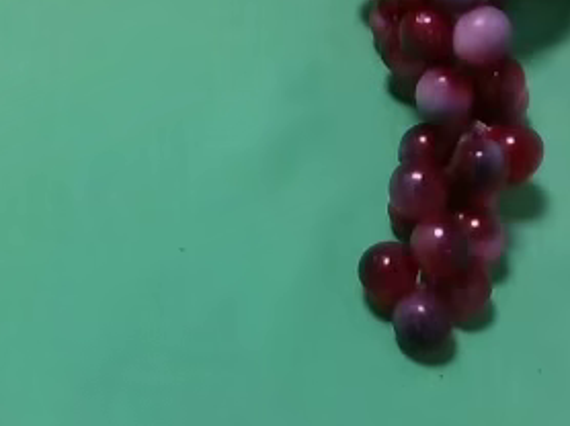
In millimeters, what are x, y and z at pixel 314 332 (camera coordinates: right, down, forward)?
(10, 39, 404)

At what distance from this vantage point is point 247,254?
1.377ft

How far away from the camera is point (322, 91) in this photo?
1.528 feet

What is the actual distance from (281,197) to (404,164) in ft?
0.155

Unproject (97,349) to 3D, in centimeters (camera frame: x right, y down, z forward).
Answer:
(-5.9, 4.3, 39.1)

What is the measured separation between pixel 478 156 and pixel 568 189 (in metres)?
0.062

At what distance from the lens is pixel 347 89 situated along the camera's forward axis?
0.468m

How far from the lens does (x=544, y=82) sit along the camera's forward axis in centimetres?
48.2

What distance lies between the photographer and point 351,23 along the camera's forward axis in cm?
48.8

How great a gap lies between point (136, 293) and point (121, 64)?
0.100 metres

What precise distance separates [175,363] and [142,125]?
0.321ft

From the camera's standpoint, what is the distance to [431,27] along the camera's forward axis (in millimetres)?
425

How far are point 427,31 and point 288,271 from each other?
9.3 cm

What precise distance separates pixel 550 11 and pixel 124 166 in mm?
187

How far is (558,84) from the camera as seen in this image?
48.3cm

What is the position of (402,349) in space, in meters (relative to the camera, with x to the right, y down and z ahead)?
(0.038, 0.044, 0.404)

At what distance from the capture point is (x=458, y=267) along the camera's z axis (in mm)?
397

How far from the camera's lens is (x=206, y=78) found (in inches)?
18.22
